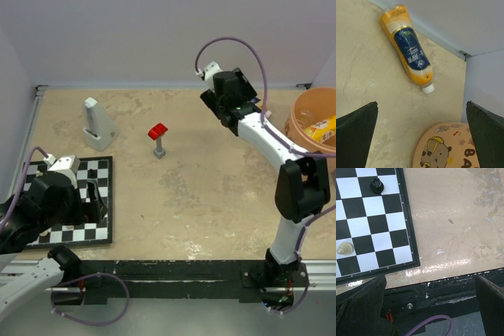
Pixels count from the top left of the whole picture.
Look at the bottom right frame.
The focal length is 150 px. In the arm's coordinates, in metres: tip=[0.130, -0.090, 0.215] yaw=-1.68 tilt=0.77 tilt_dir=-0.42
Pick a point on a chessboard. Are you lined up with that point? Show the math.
Chessboard: pixel (372, 224)
Where the gripper would land, going straight down: (408, 254)
Gap right in the image ≈ -0.070 m
Gap up in the image ≈ 0.063 m
Image right, in the arm's axes = (cos(yaw), sin(yaw)) = (cos(-1.68), sin(-1.68)) = (-0.109, -0.994)
Image up, in the arm's axes = (-sin(yaw), cos(yaw)) = (0.994, -0.109)
Move = gap right × image right + gap up × image up = -0.070 × (-0.109, -0.994) + 0.063 × (0.994, -0.109) = (0.070, 0.063) m
Target = tip + move = (0.130, -0.090) + (0.070, 0.063) = (0.200, -0.027) m
Length of the move = √(0.070² + 0.063²) = 0.094 m
Lined up (within 0.02 m)? 0.094 ≥ 0.02, so no
